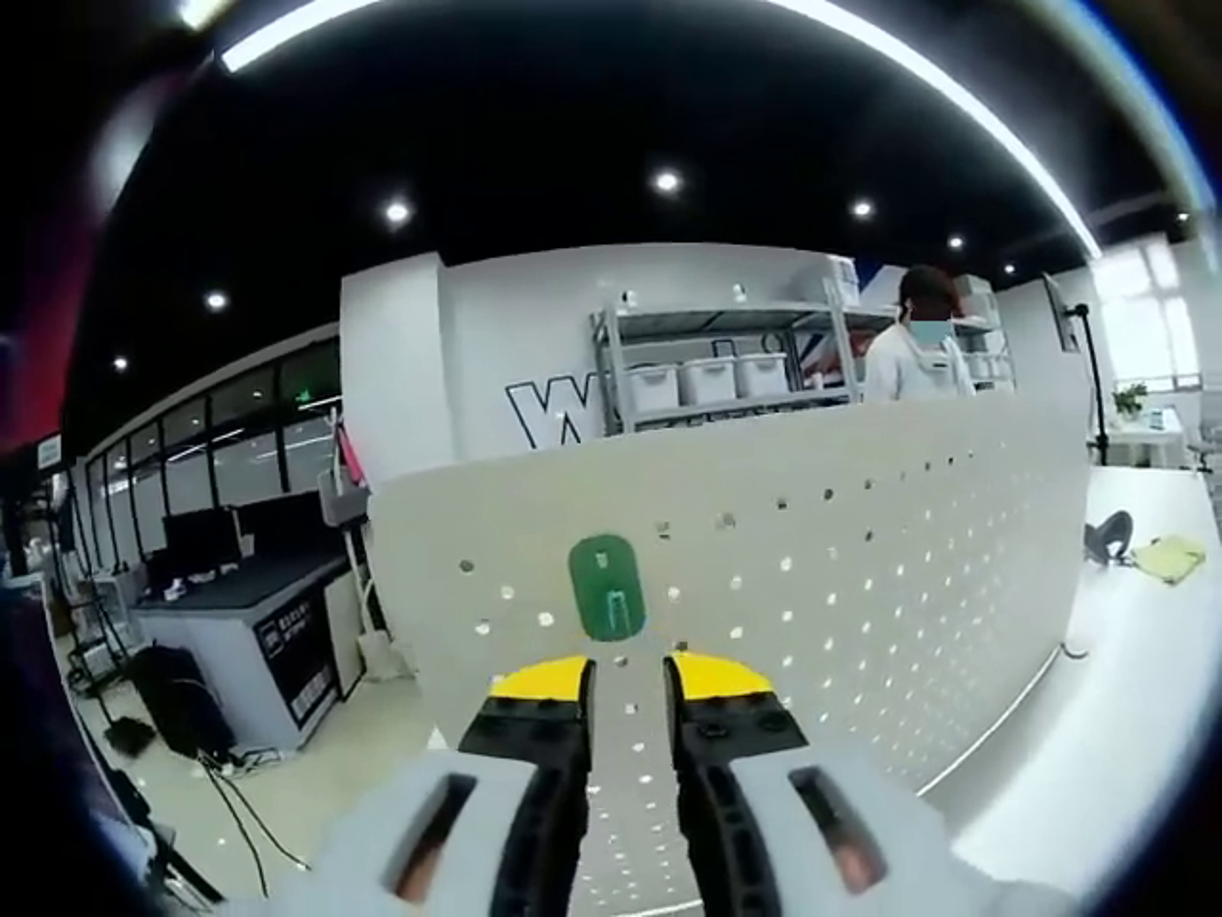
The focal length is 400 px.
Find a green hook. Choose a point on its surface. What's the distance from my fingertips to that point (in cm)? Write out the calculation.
Where the fingertips would meet: at (613, 623), depth ≈ 12.4 cm
Green hook: at (608, 587), depth ≈ 14.9 cm
Forward = object depth − fingertip depth = 14.9 − 12.4 = 2.5 cm
Right of the fingertips ≈ -0.3 cm
Down from the fingertips ≈ -0.5 cm
Distance = √(forward² + right² + down²) = √(2.5² + (-0.3)² + (-0.5)²) = 2.6 cm
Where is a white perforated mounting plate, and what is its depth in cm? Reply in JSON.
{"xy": [860, 554], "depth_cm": 16.9}
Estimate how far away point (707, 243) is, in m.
2.762
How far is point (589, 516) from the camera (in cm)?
14.7
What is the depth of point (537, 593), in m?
0.146
